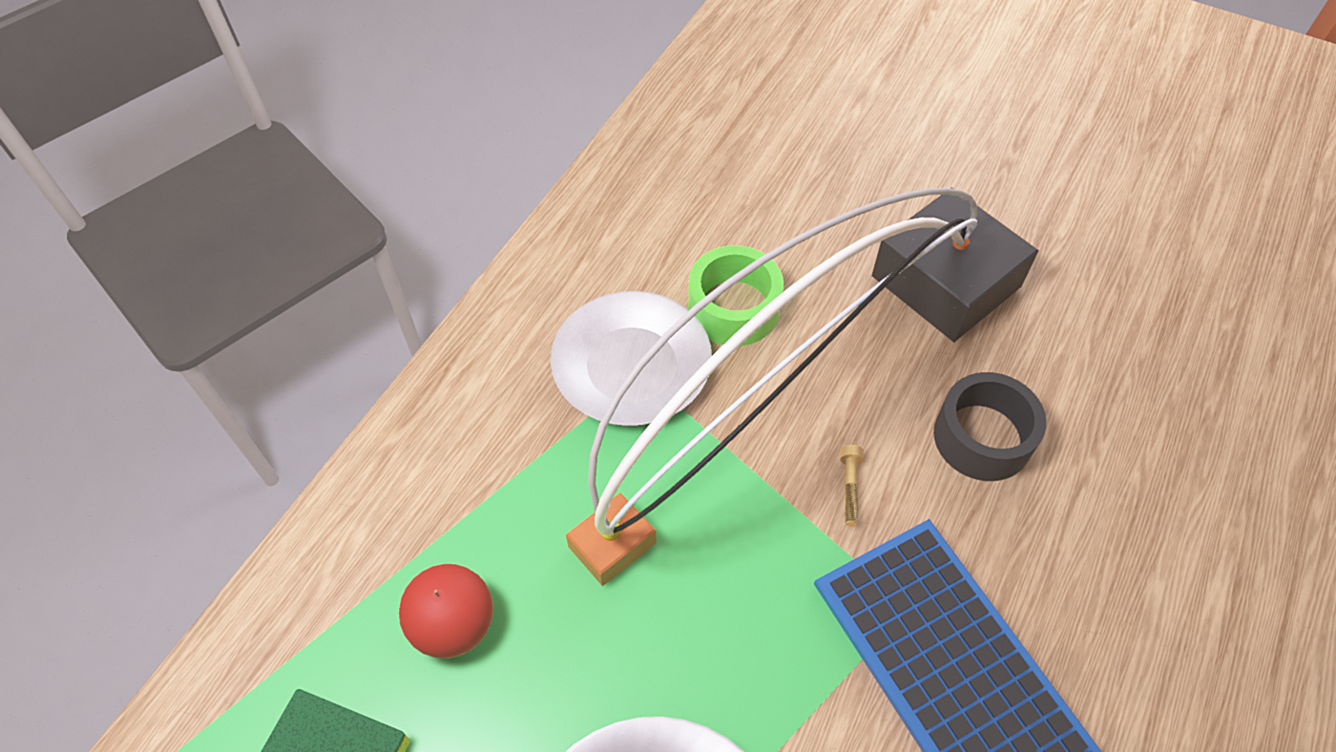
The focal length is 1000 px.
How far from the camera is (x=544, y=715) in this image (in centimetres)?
86.9

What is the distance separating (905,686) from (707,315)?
41.5cm

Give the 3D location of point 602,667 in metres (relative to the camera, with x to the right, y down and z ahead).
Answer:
(-0.058, 0.260, 0.891)

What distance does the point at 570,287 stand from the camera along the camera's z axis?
1.122m

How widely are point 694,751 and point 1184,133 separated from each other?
3.190 feet

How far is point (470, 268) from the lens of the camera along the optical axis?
2328 mm

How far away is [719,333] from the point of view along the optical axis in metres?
1.064

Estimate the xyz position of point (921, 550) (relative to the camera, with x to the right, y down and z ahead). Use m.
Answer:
(0.238, 0.163, 0.935)

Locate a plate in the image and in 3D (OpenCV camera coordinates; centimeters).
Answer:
[615, 348], at (-5.6, -2.9, 107.1)

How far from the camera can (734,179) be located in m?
1.210

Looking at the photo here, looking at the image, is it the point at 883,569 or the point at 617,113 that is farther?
the point at 617,113

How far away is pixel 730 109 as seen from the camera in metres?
1.276

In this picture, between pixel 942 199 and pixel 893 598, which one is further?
pixel 942 199

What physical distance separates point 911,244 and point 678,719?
21.44 inches

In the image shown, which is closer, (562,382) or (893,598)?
(893,598)

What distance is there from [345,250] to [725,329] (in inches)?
38.03

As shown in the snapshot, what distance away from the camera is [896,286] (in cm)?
109.9

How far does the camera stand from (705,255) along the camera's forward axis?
3.561 feet
